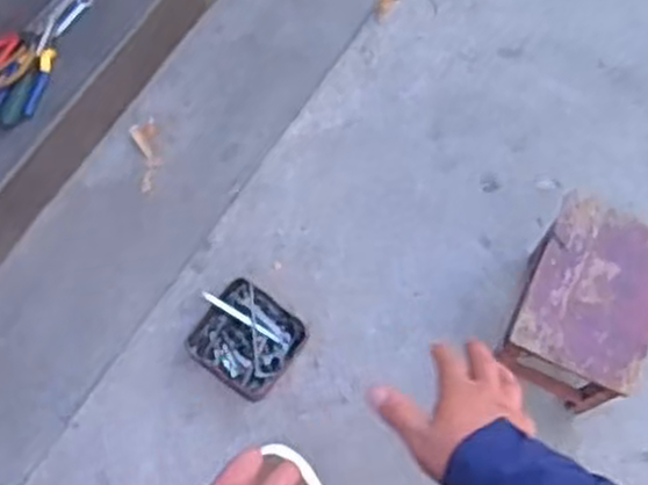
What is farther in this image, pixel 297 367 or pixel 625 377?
pixel 297 367

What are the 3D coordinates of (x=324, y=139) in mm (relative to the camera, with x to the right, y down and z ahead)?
(1, -182, 1650)

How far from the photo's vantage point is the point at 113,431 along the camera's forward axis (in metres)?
1.520

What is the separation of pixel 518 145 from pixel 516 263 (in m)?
0.224

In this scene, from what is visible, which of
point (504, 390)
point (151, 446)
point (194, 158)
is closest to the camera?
point (504, 390)

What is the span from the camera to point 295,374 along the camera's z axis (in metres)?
1.511

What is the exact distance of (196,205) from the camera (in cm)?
163.0

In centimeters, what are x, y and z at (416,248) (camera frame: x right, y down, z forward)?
(15.8, 1.1, 159.2)

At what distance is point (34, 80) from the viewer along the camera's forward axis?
1546 millimetres

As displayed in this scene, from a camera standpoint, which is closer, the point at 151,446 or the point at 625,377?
the point at 625,377

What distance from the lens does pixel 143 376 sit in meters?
1.536

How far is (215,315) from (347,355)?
226 mm

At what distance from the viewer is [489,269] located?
156.7cm

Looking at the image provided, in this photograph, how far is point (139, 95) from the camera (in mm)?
1687

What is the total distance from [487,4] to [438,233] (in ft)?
1.535

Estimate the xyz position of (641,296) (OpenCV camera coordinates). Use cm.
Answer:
(44.6, 7.6, 129.1)

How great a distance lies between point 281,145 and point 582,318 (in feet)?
2.065

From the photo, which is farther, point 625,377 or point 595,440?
point 595,440

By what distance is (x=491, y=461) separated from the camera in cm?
65.1

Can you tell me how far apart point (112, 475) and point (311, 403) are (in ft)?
1.101

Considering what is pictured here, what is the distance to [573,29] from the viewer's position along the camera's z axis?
1.718 meters

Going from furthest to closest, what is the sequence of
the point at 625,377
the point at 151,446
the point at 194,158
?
the point at 194,158, the point at 151,446, the point at 625,377

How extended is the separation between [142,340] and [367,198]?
448 mm
